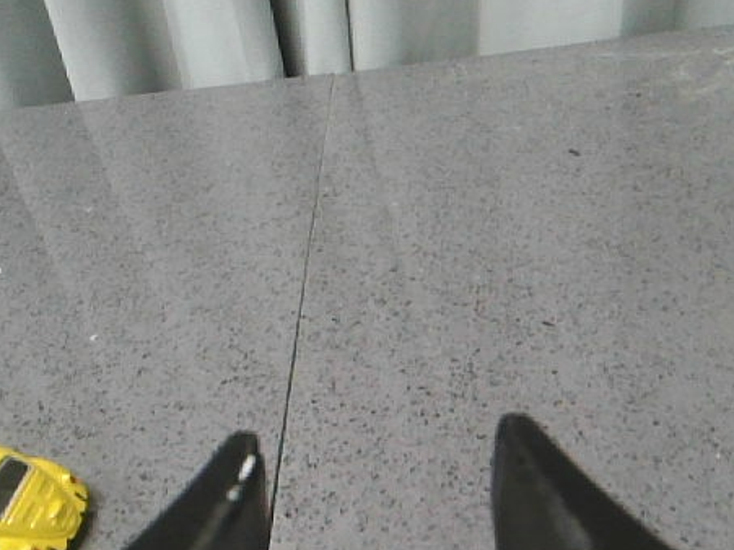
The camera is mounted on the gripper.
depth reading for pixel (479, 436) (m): 0.329
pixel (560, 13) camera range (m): 0.664
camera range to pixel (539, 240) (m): 0.438
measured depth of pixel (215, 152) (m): 0.581
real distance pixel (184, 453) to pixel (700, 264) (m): 0.264
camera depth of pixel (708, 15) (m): 0.674
